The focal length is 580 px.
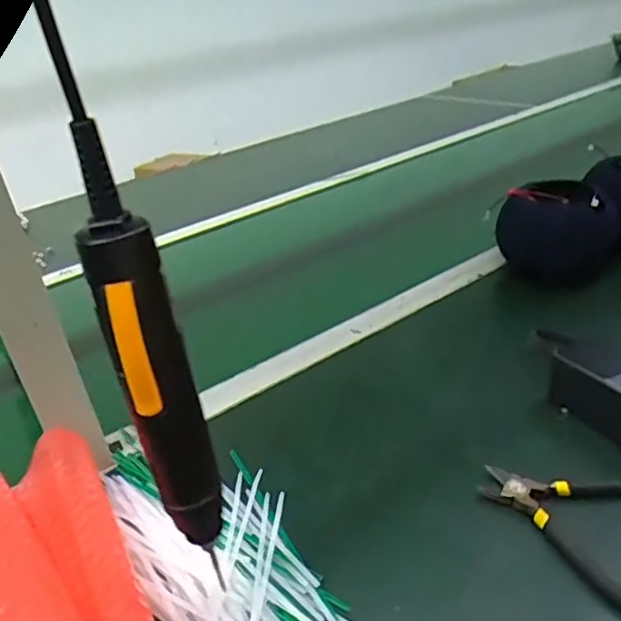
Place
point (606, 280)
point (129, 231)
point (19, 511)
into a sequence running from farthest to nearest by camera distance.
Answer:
point (606, 280) → point (19, 511) → point (129, 231)

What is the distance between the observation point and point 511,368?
574mm

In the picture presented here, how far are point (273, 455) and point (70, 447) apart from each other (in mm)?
161

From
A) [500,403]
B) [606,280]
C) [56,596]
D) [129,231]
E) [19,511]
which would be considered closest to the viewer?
[129,231]

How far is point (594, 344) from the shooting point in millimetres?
575

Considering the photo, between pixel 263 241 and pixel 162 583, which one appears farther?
pixel 263 241

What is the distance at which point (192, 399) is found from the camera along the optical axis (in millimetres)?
292

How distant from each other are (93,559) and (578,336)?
18.85 inches

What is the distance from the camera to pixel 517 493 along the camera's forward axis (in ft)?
1.389

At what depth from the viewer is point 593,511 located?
1.347 ft

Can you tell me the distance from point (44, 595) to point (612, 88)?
64.56 inches

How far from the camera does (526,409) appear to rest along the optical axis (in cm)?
53.7

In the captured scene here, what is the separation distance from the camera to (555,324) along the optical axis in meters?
0.597

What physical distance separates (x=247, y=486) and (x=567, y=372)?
0.286 metres

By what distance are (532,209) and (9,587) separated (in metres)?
0.645

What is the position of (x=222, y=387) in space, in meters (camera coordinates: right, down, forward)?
(-0.090, 0.078, 0.592)

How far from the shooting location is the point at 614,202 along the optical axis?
0.668 m

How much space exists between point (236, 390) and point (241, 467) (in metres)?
0.111

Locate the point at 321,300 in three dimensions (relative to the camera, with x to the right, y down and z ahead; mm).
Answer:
(25, -21, 1255)

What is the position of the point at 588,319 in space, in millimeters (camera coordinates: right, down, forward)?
(291, 9, 605)

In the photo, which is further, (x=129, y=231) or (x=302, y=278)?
(x=302, y=278)

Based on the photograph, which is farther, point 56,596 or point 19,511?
point 19,511

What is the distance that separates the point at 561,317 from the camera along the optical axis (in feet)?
1.985
